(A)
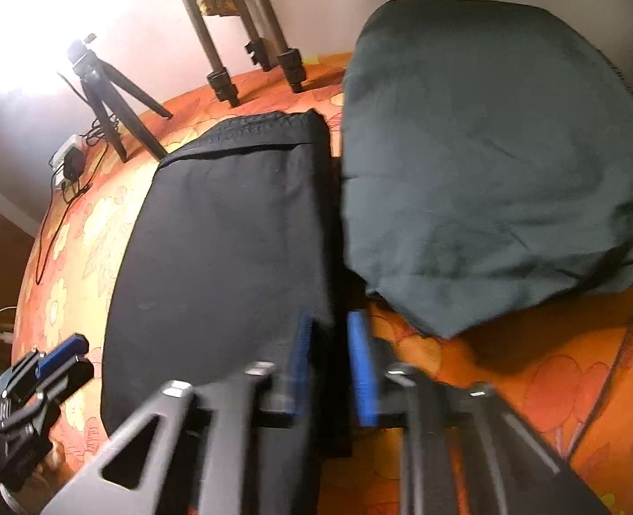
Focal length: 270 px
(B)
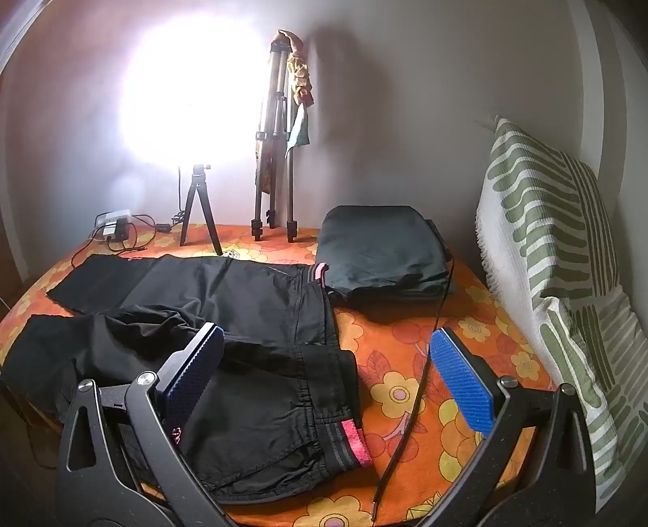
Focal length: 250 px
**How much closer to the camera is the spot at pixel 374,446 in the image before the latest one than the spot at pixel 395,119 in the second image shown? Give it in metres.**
0.409 m

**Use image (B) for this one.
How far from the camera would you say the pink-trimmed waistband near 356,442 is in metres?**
0.179 m

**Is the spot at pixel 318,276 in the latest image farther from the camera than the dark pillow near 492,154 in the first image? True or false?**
true

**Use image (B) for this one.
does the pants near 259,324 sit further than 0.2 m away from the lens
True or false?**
true

